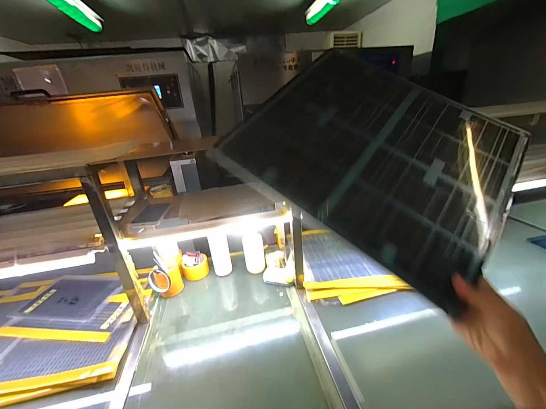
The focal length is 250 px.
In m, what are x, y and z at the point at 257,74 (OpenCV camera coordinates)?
(-0.135, -1.122, 2.139)

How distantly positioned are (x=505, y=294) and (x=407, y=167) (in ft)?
3.746

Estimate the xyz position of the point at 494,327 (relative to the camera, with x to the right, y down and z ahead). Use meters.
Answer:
(0.270, 0.151, 0.302)

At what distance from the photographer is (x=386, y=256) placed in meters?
0.351

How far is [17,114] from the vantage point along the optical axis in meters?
1.480

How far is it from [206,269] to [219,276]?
5.8 cm

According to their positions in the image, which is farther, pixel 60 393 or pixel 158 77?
pixel 158 77

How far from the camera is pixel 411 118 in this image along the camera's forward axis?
0.479 m

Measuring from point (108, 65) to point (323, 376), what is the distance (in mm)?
2294

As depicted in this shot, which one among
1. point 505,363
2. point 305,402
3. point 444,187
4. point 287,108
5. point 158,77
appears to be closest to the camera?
point 505,363

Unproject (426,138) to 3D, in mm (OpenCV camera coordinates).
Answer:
(284, -123, 459)

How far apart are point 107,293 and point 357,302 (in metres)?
0.834

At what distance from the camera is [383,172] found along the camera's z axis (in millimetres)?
417

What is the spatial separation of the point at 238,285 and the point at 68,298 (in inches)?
22.32

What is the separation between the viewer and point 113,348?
651mm

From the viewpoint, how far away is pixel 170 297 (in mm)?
832

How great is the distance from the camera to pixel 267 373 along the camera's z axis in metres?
0.590

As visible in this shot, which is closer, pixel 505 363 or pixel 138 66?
pixel 505 363

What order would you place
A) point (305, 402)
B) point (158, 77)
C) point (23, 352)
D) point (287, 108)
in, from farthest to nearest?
point (158, 77) → point (23, 352) → point (305, 402) → point (287, 108)

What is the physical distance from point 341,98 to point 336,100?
0.011 metres

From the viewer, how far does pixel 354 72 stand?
53.3 cm

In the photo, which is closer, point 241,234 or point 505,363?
point 505,363

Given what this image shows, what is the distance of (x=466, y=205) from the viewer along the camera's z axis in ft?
1.272
